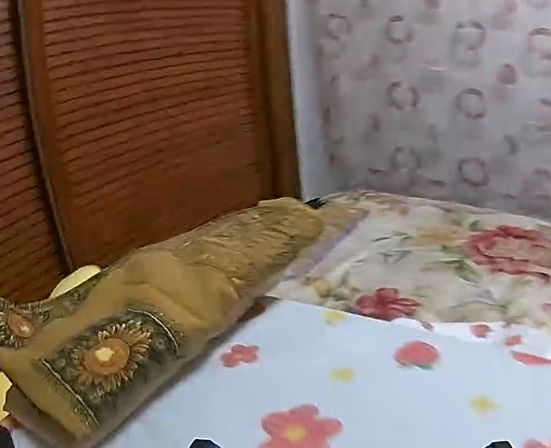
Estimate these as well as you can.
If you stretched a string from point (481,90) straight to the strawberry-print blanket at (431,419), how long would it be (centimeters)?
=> 182.5 cm
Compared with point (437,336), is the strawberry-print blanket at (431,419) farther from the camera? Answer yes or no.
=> no
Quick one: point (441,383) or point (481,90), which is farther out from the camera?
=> point (481,90)
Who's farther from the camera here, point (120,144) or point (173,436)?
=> point (120,144)
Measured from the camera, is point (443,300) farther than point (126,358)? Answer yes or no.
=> yes
